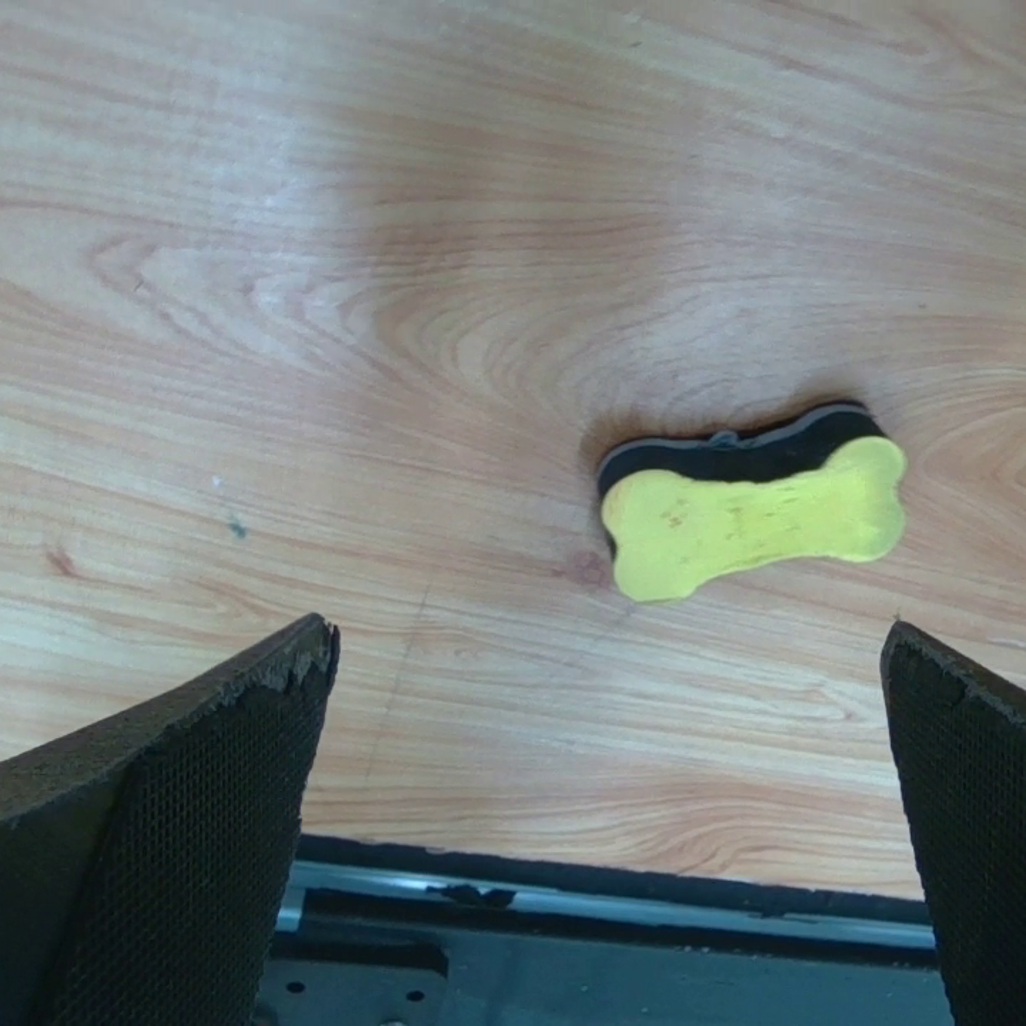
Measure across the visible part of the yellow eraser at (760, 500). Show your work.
Physical span ≈ 7.2 cm
Endpoints: (606, 529), (902, 474)
Apparent span = √((902 − 606)² + (529 − 474)²) = 301 px
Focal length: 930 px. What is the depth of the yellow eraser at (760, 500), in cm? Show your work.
Depth = focal length × physical span ÷ apparent span = 930 × 7.2 ÷ 301 = 22.2 cm
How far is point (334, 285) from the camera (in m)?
0.200
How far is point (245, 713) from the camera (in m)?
0.115
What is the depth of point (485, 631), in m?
0.255
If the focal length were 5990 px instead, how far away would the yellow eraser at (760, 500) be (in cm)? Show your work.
Depth = focal length × physical span ÷ apparent span = 5990 × 7.2 ÷ 301 = 143.3 cm
